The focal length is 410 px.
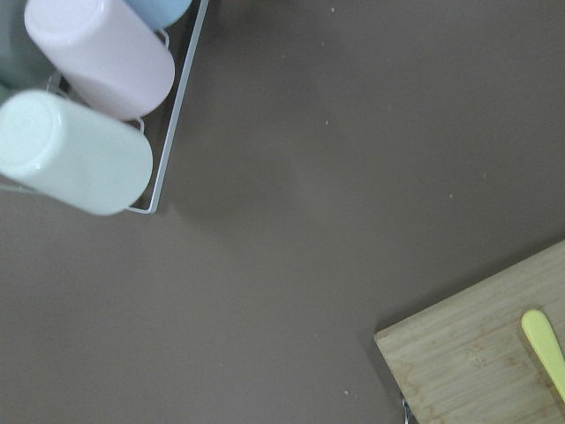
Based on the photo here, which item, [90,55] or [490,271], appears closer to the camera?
[90,55]

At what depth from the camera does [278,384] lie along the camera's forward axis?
0.381 m

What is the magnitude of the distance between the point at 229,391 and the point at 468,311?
22.8cm

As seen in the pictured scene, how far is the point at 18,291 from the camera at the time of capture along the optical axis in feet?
1.316

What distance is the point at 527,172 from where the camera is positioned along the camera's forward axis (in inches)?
14.63

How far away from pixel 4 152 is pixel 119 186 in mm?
70

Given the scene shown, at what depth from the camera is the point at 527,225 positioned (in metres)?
0.370

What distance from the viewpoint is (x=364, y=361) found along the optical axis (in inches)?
14.83

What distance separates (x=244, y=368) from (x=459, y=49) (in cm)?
35.8

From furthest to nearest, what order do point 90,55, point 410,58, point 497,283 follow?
point 410,58 → point 497,283 → point 90,55

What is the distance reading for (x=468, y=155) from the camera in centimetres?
37.5

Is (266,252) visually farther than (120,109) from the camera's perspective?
Yes

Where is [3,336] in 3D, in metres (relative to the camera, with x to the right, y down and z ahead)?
(-0.274, 0.119, 0.401)

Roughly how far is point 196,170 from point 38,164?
0.536ft

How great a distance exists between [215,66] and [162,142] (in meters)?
0.089

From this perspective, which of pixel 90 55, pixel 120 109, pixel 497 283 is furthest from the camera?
pixel 497 283

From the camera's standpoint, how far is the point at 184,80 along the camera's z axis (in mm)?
394

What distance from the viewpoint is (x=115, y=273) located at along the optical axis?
395 mm

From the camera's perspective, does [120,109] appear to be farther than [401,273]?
No

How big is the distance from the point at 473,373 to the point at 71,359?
371 mm

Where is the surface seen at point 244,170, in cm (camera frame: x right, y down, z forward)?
(-3.7, -4.2, 38.9)

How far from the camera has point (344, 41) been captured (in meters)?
0.386

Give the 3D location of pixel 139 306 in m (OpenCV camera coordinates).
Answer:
(-0.137, 0.088, 0.392)
